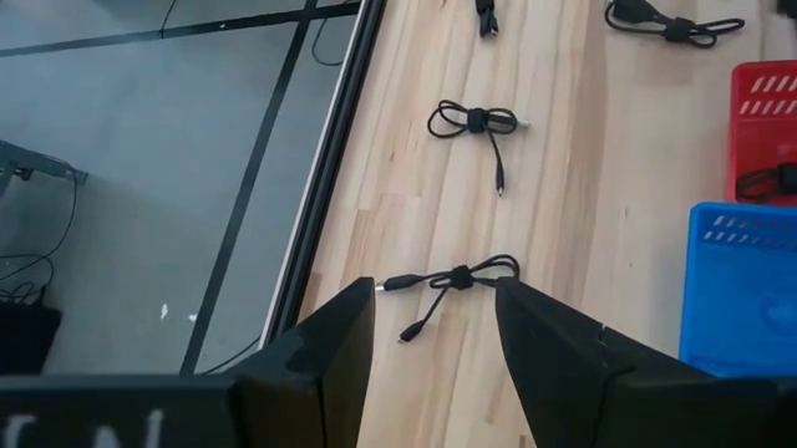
Which side of the frame should the arm head for if it wants to touch the red basket located at x=762, y=142: right or left? right
Should a hand pushing the tied knot located at x=461, y=278 toward the gripper rest on its left side, camera's view? no
Which way should the wrist camera pan, right or left, to bring the blue basket located at x=740, y=291 to the middle of the image? right
